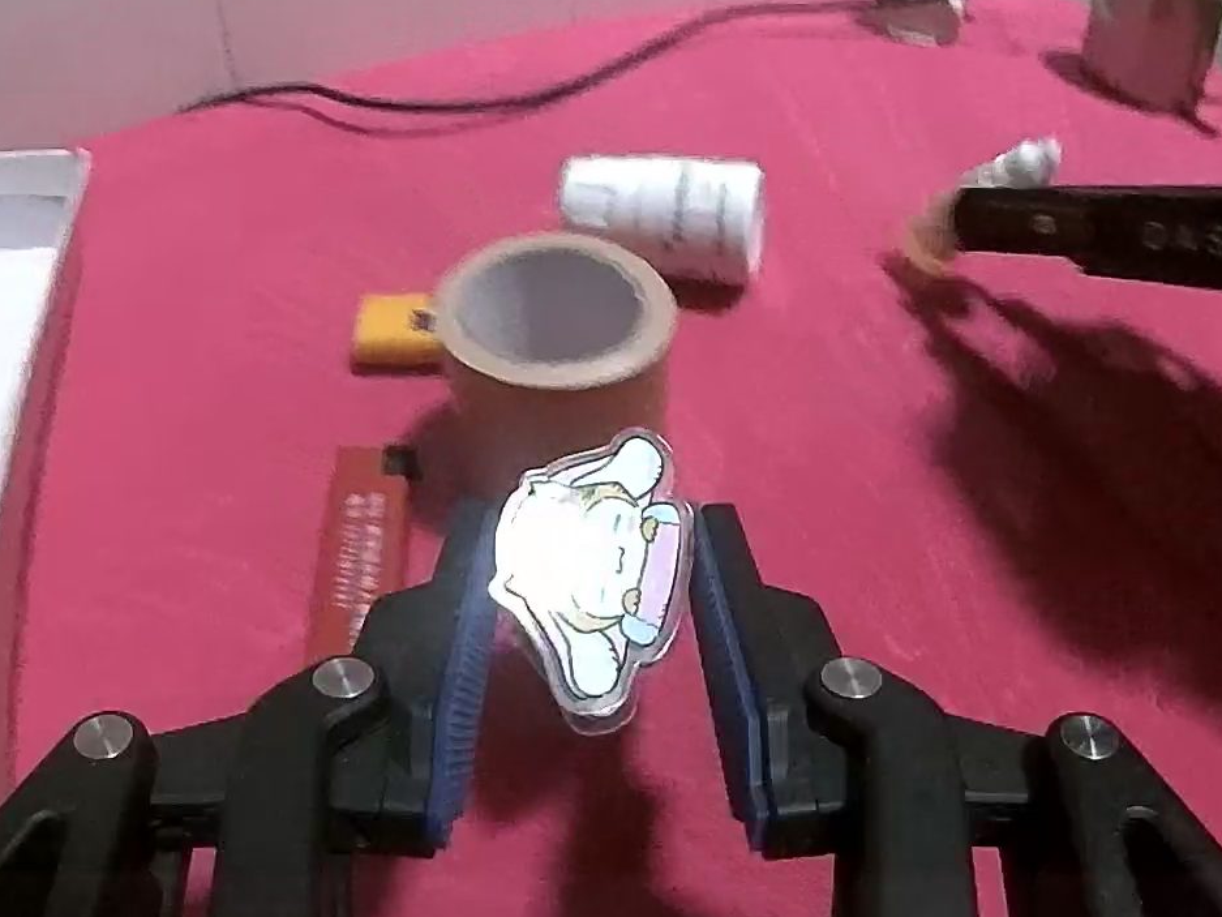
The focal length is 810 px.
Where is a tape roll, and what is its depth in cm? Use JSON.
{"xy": [552, 329], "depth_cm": 18.5}
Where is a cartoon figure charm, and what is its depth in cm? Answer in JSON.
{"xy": [588, 577], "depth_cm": 11.3}
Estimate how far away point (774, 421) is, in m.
0.21
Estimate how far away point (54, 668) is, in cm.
14.3
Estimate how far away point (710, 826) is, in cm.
12.7
